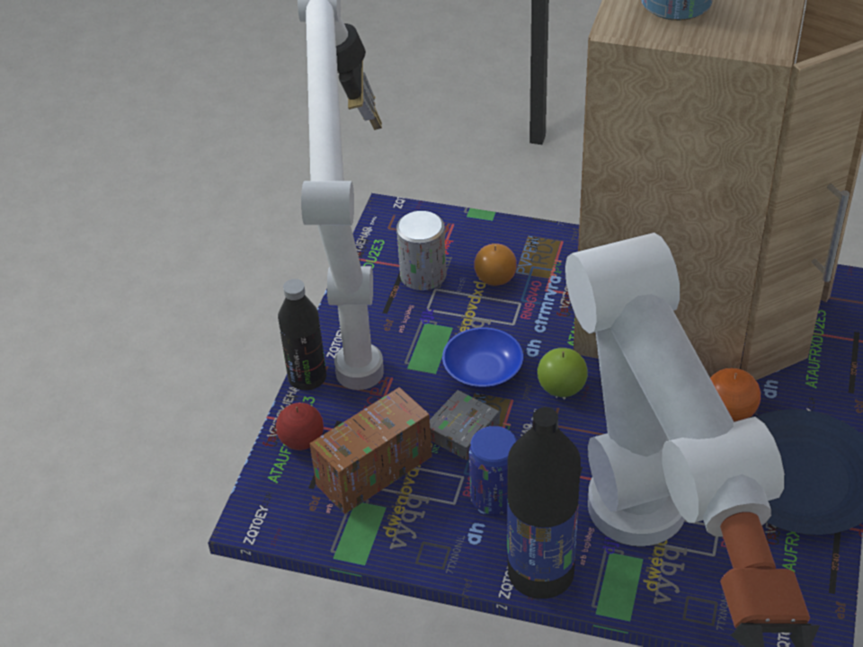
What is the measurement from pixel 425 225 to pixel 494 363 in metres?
0.246

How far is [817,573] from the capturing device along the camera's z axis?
1853 mm

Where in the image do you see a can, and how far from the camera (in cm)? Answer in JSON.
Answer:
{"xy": [422, 250], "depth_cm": 218.8}

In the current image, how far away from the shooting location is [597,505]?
74.85 inches

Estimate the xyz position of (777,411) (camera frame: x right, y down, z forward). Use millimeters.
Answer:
(493, 125, 2024)

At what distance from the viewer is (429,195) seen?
12.116 ft

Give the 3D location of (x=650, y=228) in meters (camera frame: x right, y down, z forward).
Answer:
(0.298, -0.129, 1.929)

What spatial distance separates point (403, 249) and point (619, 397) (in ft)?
1.763

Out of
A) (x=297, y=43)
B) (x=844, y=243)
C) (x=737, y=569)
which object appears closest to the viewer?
(x=737, y=569)

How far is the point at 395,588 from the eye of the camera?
188.0 cm

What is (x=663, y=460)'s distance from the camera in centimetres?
173.1

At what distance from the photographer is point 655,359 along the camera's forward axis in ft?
5.593

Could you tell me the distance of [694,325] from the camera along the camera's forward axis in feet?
6.669

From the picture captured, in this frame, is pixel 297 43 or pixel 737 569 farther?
pixel 297 43

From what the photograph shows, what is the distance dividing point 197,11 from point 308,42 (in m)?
2.415

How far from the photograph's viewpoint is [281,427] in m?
2.000

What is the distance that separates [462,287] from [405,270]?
0.318ft

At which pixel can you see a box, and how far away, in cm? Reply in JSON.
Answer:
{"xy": [461, 422], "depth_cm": 202.0}

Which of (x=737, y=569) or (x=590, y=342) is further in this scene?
(x=590, y=342)
